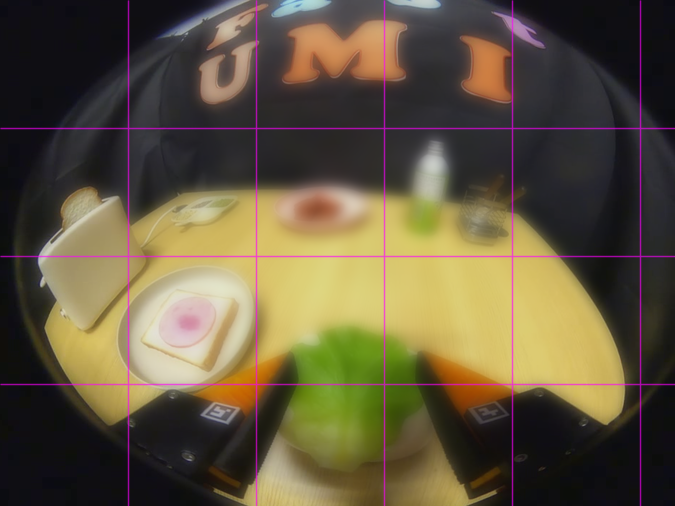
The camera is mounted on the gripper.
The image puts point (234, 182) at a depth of 849 millimeters.
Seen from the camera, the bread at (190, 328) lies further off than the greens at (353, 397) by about 64 millimeters.
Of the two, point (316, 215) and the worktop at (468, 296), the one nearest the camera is the worktop at (468, 296).
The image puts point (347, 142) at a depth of 625 millimeters.
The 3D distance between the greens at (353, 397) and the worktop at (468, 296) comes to 224 millimeters.
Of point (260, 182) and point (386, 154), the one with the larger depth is point (260, 182).
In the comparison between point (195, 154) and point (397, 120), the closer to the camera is point (397, 120).
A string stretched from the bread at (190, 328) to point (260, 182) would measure 724 millimeters.
